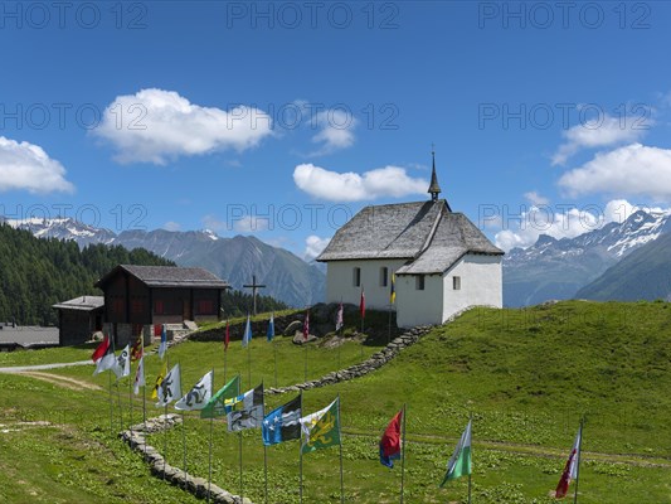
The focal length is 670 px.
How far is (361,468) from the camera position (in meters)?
29.2

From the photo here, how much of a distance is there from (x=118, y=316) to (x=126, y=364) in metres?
45.6

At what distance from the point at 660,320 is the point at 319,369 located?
25512 mm

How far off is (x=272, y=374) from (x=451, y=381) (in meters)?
14.6

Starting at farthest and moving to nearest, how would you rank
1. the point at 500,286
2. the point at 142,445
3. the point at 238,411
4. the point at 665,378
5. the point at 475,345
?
the point at 500,286
the point at 475,345
the point at 665,378
the point at 142,445
the point at 238,411

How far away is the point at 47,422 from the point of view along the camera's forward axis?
37043 mm

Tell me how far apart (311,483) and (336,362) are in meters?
26.3

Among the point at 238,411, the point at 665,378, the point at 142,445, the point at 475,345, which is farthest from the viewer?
the point at 475,345

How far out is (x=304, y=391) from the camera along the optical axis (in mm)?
45181

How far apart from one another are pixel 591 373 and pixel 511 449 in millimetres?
11823

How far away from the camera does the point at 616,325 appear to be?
156 ft

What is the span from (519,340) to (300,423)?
2977 cm

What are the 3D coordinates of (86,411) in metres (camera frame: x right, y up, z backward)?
(-15.02, -9.60, -40.49)

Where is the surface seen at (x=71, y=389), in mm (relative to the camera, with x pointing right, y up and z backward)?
(-19063, -9952, -48490)

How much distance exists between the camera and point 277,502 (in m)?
24.9

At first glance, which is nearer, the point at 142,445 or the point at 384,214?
the point at 142,445

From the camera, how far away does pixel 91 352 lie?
2784 inches

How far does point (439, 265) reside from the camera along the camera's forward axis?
57721mm

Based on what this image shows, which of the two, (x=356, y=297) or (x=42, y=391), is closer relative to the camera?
(x=42, y=391)

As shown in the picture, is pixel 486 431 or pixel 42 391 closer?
pixel 486 431

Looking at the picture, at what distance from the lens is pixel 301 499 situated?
2342 centimetres

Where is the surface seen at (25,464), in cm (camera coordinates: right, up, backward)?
(-1264, -867, -2749)

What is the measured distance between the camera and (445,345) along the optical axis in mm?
51015
